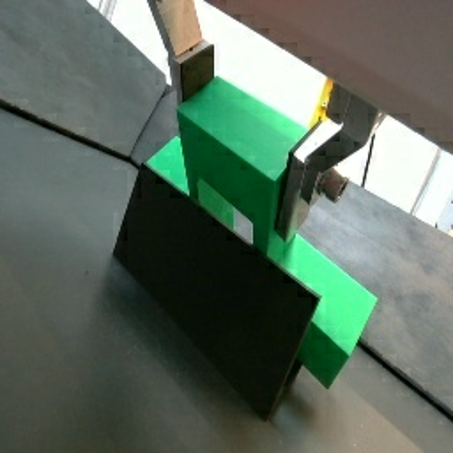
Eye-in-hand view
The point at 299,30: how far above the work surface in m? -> 0.099
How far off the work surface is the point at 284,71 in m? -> 0.274
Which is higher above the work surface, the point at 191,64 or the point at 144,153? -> point at 191,64
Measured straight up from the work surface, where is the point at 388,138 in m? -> 0.243
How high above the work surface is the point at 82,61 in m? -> 0.086
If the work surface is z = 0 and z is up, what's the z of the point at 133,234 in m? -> 0.016
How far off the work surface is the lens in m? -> 0.067
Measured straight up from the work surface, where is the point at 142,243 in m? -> 0.016
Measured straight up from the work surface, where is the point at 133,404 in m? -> 0.000
